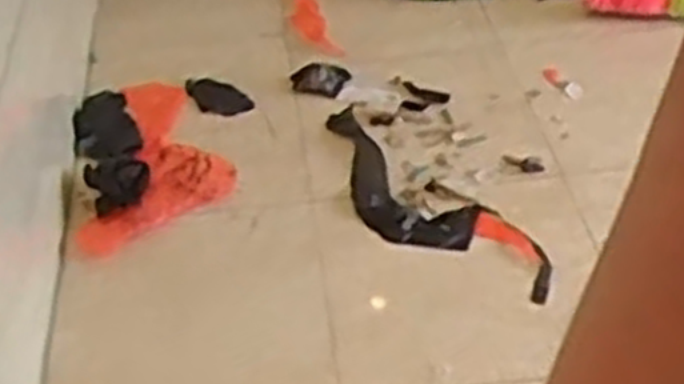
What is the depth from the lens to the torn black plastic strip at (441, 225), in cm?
122.7
